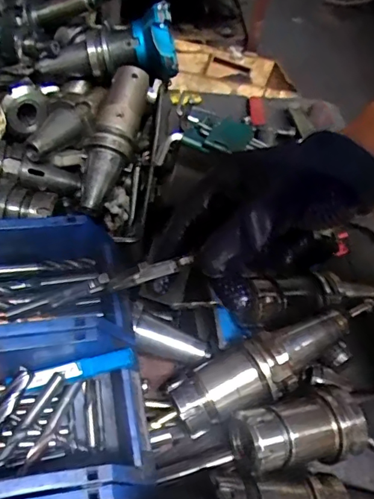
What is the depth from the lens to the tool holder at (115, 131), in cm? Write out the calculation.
Edges: (134, 66), (91, 213)
Real size across the line of sight ≈ 17.2 cm
Size in pixels = √((134 - 91)² + (213 - 66)²) = 153 px
Focal length ≈ 470 px
Depth = focal length × real size / size in pixels = 470 × 17.2 / 153 = 52.8 cm
